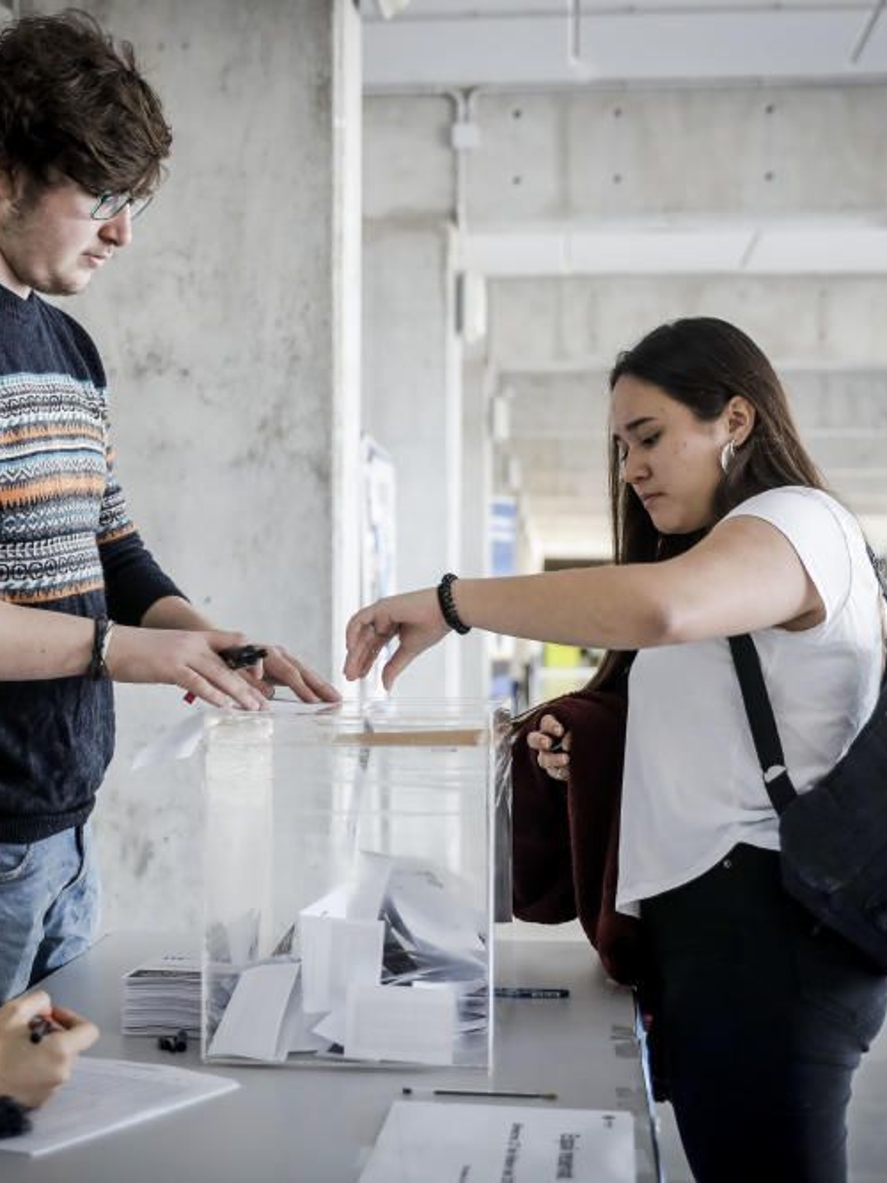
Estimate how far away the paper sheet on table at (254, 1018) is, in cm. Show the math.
Edge pixels: (266, 962), (251, 1062)
Physical span: about 9.8 cm
Span in the image = sqrt((266 - 251)^2 + (1062 - 962)^2) = 101 px
Focal length: about 1510 px
Depth = focal length * physical span / span in the image = 1510 * 9.8 / 101 = 146.5 cm
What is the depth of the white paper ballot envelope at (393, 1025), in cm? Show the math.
Edge pixels: (344, 1023), (458, 1023)
Physical span: about 10.9 cm
Span in the image = 458 - 344 = 114 px
Depth = focal length * physical span / span in the image = 1510 * 10.9 / 114 = 144.4 cm
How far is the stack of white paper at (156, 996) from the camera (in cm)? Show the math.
Edge pixels: (121, 996), (203, 996)
Physical span: about 8.5 cm
Span in the image = 203 - 121 = 82 px
Depth = focal length * physical span / span in the image = 1510 * 8.5 / 82 = 156.5 cm
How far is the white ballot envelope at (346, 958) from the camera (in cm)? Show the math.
Edge pixels: (322, 916), (322, 1014)
Physical span: about 9.5 cm
Span in the image = 1014 - 916 = 98 px
Depth = focal length * physical span / span in the image = 1510 * 9.5 / 98 = 146.4 cm
